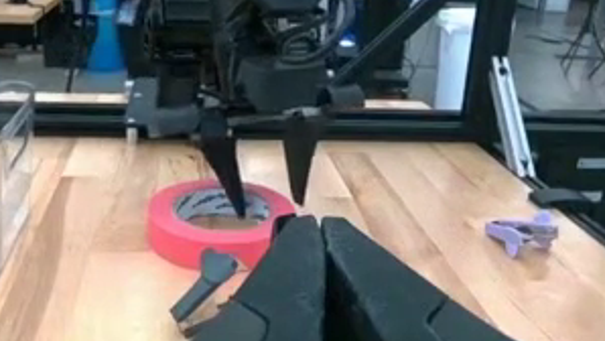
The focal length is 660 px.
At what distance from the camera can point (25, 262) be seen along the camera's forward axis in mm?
465

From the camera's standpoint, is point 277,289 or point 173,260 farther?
point 173,260

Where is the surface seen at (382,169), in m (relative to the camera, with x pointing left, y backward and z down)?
(-0.084, -0.707, -0.002)

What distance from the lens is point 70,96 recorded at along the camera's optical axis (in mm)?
795

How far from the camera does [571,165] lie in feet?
2.74

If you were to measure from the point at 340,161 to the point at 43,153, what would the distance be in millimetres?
312

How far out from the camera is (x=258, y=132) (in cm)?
76.9

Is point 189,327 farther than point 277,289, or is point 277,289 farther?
point 189,327

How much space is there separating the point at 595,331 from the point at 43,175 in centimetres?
47.8

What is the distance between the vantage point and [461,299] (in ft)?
1.57

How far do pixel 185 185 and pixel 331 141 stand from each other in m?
0.27

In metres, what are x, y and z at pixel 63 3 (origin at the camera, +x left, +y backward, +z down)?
(0.861, -2.289, -0.603)

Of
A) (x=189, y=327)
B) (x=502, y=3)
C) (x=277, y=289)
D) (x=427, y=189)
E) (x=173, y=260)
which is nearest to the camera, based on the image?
(x=277, y=289)

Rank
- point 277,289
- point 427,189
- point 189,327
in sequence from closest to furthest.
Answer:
point 277,289 < point 189,327 < point 427,189

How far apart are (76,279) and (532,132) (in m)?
0.57

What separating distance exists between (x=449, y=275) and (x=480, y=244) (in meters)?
0.07

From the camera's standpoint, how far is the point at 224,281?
422 millimetres

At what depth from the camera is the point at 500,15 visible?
763mm

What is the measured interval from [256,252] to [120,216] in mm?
137

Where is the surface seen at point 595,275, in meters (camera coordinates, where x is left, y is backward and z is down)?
(-0.227, -0.529, 0.081)

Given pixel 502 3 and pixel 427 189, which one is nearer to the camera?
pixel 427 189

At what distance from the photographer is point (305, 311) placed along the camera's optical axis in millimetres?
73

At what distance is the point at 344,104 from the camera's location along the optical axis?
1.838ft
